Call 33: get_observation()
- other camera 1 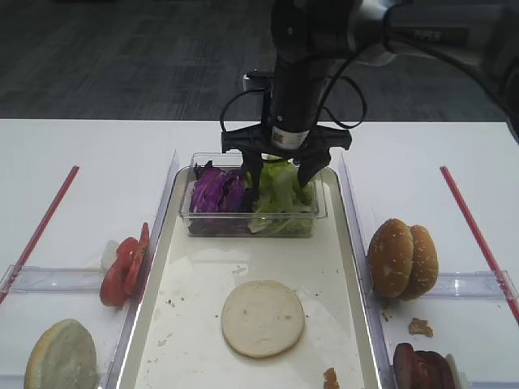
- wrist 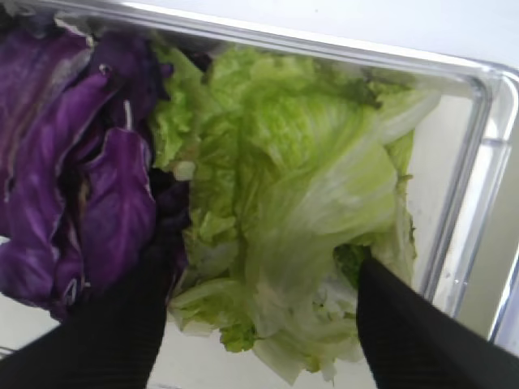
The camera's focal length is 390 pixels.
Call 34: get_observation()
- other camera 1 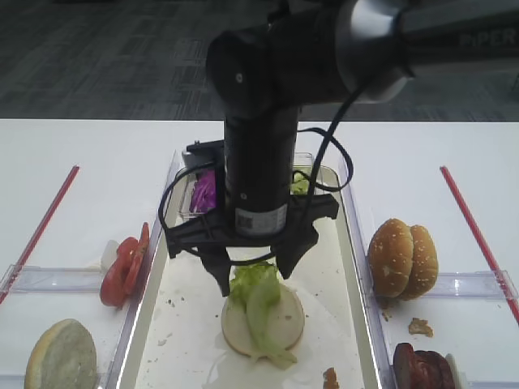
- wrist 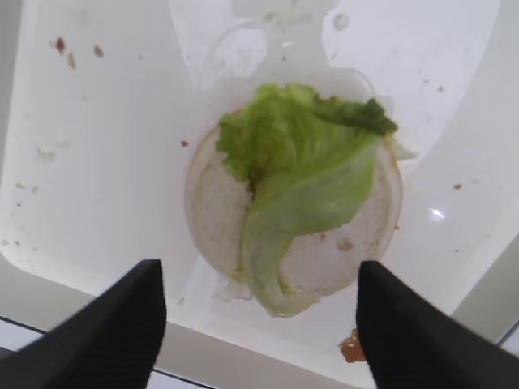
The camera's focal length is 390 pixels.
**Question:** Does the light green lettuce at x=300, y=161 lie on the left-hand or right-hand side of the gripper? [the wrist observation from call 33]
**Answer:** With respect to the fingers, the light green lettuce at x=300, y=161 is located on the right.

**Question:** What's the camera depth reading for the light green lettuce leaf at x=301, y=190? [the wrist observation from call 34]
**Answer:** Measured from the camera, the light green lettuce leaf at x=301, y=190 is 0.150 meters away.

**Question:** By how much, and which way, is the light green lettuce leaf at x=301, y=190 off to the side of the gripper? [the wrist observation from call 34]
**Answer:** Measured sideways from the fingers, the position of the light green lettuce leaf at x=301, y=190 is 0.015 meters right.

